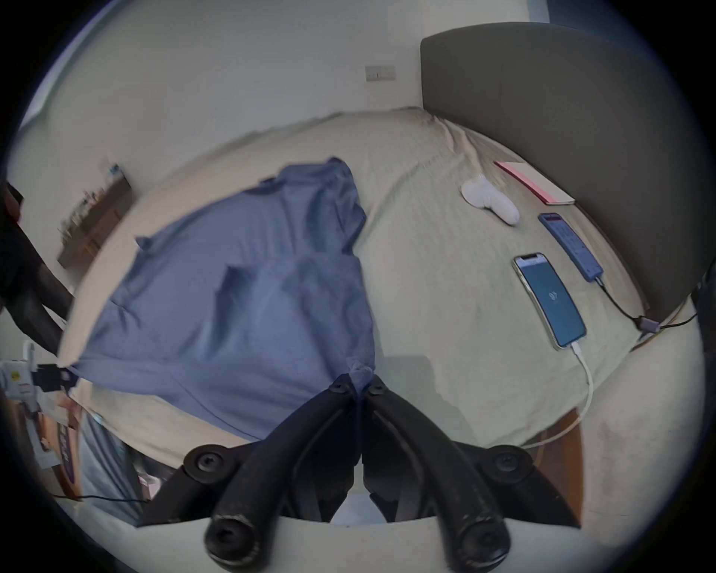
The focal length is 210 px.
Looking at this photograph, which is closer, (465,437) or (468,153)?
(465,437)

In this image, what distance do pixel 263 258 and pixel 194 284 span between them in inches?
5.25

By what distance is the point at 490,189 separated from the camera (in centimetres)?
30.8

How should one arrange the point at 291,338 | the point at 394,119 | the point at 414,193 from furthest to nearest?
the point at 394,119, the point at 414,193, the point at 291,338

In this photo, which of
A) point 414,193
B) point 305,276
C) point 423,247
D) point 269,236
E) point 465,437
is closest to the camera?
point 465,437

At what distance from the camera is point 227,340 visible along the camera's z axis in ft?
0.71

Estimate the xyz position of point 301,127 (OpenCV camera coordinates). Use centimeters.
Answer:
(-27.8, -79.0, 83.4)

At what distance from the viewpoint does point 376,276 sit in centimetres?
25.6

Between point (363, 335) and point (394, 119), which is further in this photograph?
point (394, 119)

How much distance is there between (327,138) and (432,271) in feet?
2.22

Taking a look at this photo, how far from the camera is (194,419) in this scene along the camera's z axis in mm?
161

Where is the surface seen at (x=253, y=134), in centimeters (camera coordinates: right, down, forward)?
(-63.2, -91.9, 95.6)

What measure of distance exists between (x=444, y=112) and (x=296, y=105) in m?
0.83

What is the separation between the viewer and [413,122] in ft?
2.32

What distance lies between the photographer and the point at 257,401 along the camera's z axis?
17.7cm

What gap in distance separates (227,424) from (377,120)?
3.595 ft

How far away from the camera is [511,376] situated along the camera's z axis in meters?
0.17

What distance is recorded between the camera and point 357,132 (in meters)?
0.65

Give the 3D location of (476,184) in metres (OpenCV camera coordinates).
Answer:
(0.219, -0.188, 0.322)

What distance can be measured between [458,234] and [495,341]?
167 millimetres

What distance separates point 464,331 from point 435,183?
314 mm

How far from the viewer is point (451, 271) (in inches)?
9.88

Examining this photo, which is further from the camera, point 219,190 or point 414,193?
point 219,190
